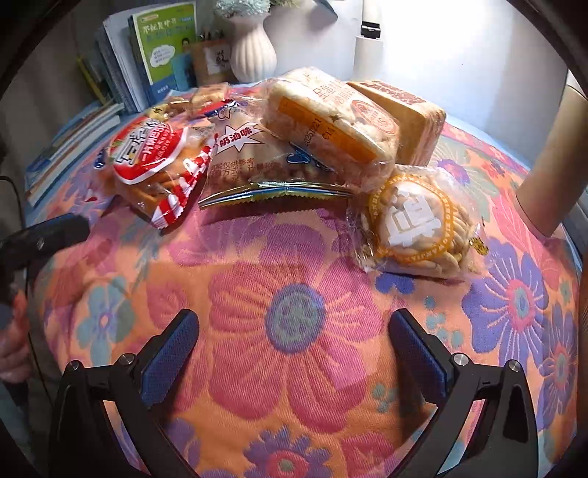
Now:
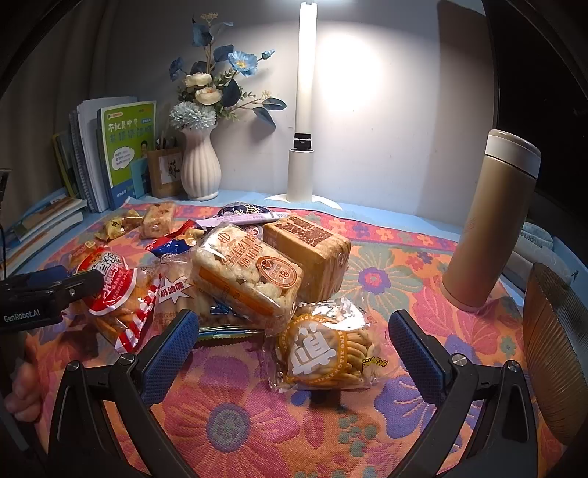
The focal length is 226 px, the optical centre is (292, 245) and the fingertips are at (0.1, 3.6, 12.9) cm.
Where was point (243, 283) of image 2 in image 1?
[337, 120]
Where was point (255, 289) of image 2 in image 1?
[354, 127]
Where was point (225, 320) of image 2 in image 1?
[303, 174]
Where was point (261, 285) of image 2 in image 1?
[359, 125]
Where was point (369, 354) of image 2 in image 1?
[470, 236]
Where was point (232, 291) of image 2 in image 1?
[323, 126]
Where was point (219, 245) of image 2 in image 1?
[305, 80]
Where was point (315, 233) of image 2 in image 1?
[408, 96]
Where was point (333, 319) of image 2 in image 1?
[435, 186]
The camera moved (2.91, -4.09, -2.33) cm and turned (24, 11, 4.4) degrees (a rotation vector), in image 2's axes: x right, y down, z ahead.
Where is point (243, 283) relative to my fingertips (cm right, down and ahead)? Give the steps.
Match in image 1: (337, 120)
Lens distortion: too large to triangulate
Depth ≈ 13.7 cm
Right of the camera = (x − centre x) × depth / focal length = (243 − 292) × 13.7 / 226 = -3.0 cm
Down from the camera = (y − centre y) × depth / focal length = (283 − 245) × 13.7 / 226 = 2.3 cm
From the fingertips = (right, down, depth) − fingertips = (-3.0, 2.3, 13.7) − (0.1, 3.6, 12.9) = (-3.1, -1.3, 0.8) cm
Between the fingers? maybe
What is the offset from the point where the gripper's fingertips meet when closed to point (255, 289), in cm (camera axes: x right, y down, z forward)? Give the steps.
Match in image 1: (354, 127)
Lens distortion: too large to triangulate
Depth ≈ 13.7 cm
Right of the camera = (x − centre x) × depth / focal length = (255 − 292) × 13.7 / 226 = -2.2 cm
Down from the camera = (y − centre y) × depth / focal length = (289 − 245) × 13.7 / 226 = 2.7 cm
From the fingertips = (right, down, depth) − fingertips = (-2.2, 2.7, 13.7) − (0.1, 3.6, 12.9) = (-2.3, -0.9, 0.8) cm
Between the fingers? maybe
